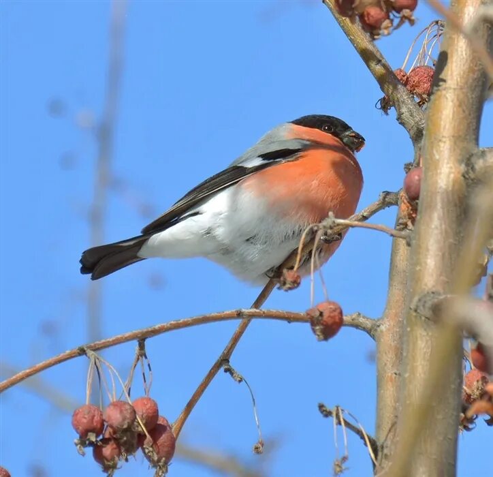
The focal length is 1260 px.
Prompt: What distance separates the bullfinch from the camera (cm)?
Response: 73.9 centimetres

Prompt: What's nearer the camera in this picture, the thin twig at pixel [263, 297] or the spot at [444, 76]?
Response: The spot at [444, 76]

Prompt: How far from the camera would you say the spot at [414, 239] is (cm)?
Response: 47.9 centimetres

Prompt: the depth at the spot at [479, 358] (cm)?
Response: 44.8 centimetres

